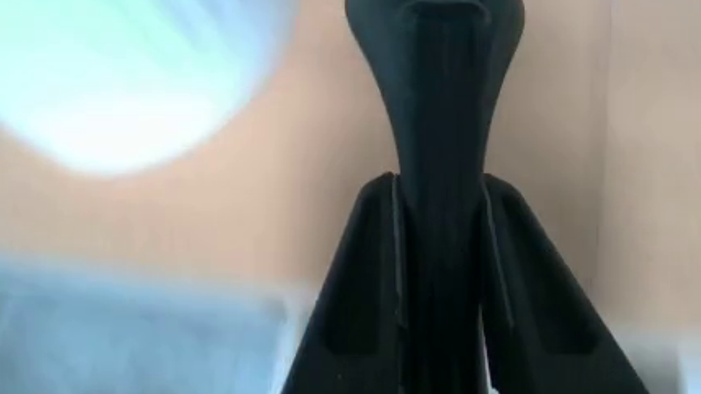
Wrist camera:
Could you tell me how far apart the spot at pixel (698, 226) and the spot at pixel (75, 120) really are, in cm? Leave out the unit.
=> 23.9
whats closer to the camera the spot at pixel (698, 226) or the spot at pixel (177, 169)
=> spot at pixel (698, 226)
Depth order question: does the spot at pixel (551, 175) come after the spot at pixel (75, 120) going away from the camera? (yes/no)
=> No.
Work out how far the spot at pixel (562, 15) is from the camera's viewpoint. I need it in cm. Leave out the unit.
=> 21.6
Judging from the image, how far is the spot at pixel (551, 175) from the spot at pixel (177, 169), in cm? Leave out the unit.
=> 15.6
What depth does the camera see the spot at pixel (224, 195) at, in cm? Leave out the unit.
=> 22.6
So how far away from us is the spot at pixel (546, 26) in this picture, in cm? Leave out the unit.
=> 21.6
